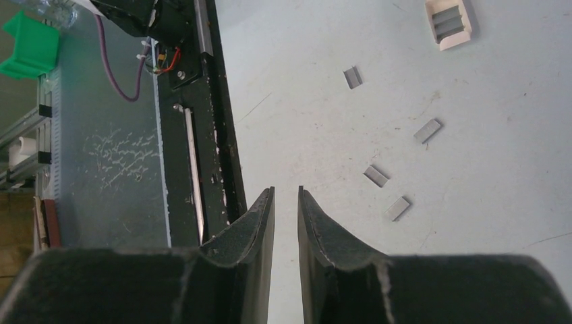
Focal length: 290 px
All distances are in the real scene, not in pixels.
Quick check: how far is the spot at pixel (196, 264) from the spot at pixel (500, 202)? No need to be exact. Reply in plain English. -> The spot at pixel (500, 202) lies at a distance from the spot at pixel (196, 264) of about 320mm.
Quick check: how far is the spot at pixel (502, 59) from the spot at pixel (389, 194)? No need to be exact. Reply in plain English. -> The spot at pixel (389, 194) lies at a distance from the spot at pixel (502, 59) of about 175mm.
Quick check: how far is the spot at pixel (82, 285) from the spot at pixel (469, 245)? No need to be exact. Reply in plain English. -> The spot at pixel (469, 245) lies at a distance from the spot at pixel (82, 285) of about 326mm.
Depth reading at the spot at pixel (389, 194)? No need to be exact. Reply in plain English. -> The estimated depth of the spot at pixel (389, 194) from the camera is 322mm.
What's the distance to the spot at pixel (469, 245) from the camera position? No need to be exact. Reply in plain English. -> Along the camera's viewing axis, the spot at pixel (469, 245) is 280mm out.
